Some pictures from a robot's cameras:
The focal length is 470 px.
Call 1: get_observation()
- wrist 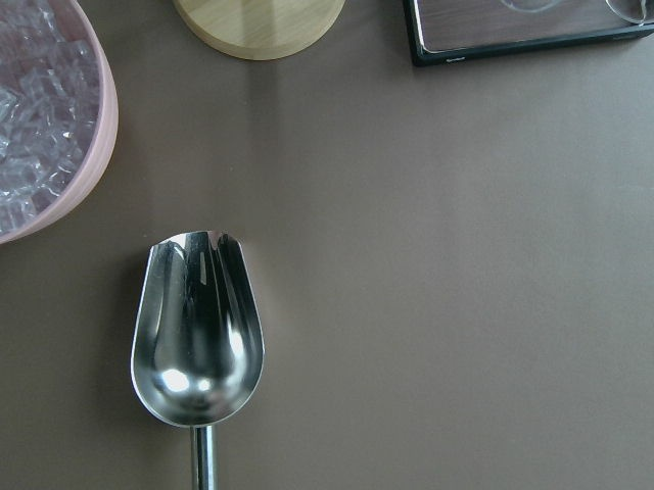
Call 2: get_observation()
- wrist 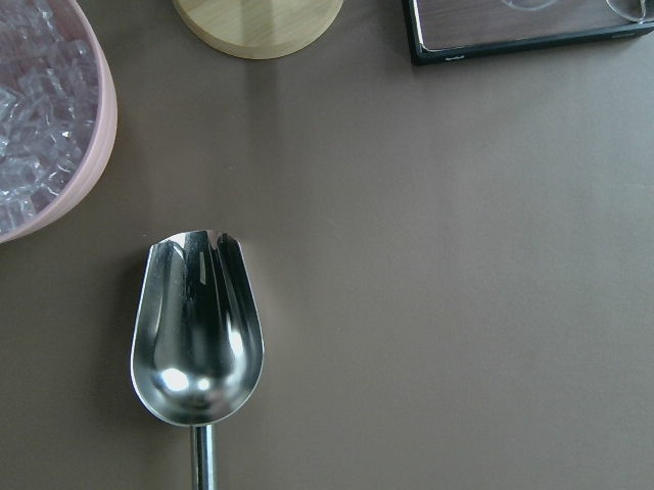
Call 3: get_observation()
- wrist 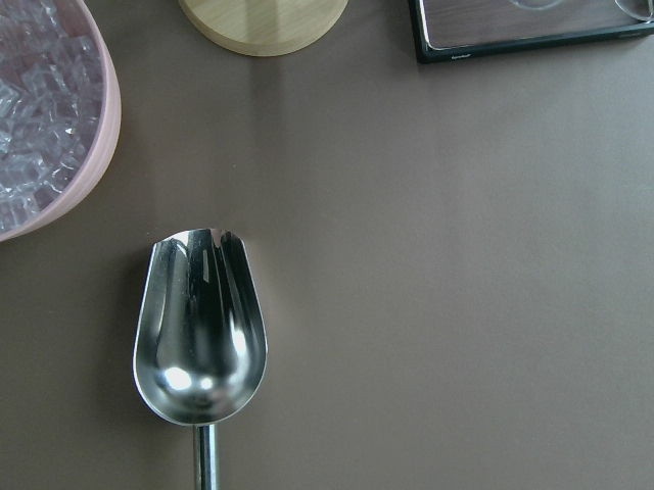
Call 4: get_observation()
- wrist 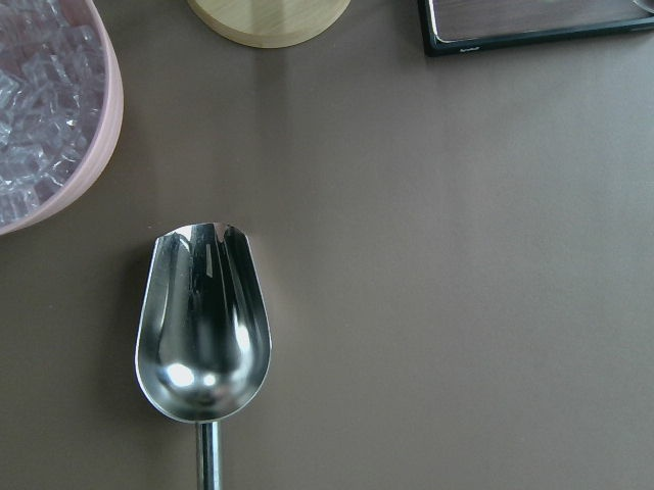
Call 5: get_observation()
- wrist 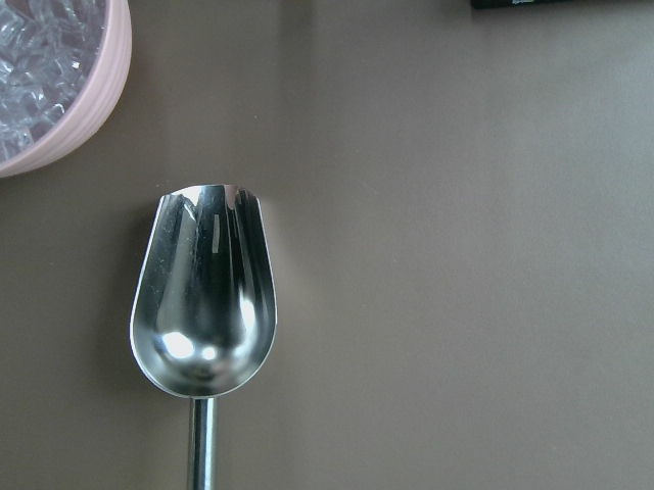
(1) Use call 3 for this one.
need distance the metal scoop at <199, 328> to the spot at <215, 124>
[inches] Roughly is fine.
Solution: 7in or so.
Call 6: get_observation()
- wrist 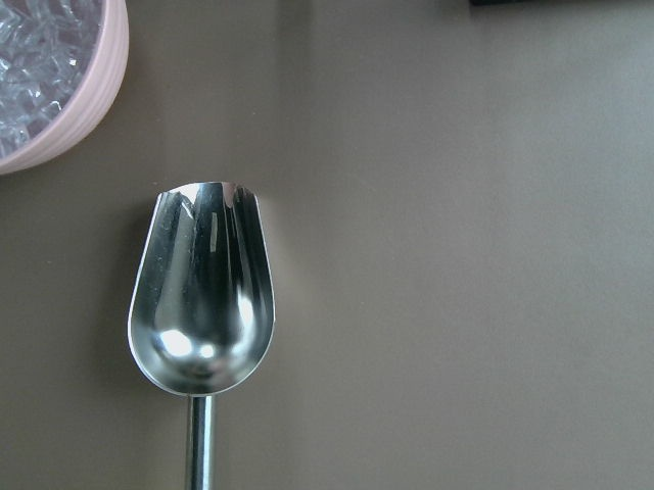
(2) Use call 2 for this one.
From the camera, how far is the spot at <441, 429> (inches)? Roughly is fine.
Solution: It's roughly 15in from the lens.
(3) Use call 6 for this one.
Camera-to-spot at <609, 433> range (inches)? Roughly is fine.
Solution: Around 13in.
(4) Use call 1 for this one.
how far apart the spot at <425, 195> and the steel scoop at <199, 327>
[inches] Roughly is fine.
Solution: Around 8in.
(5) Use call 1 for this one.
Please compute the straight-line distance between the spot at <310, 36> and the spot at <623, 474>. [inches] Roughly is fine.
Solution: 18in or so.
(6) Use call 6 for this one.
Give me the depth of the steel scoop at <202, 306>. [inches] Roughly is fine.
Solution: Approximately 13in.
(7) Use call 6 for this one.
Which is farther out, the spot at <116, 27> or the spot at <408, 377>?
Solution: the spot at <408, 377>
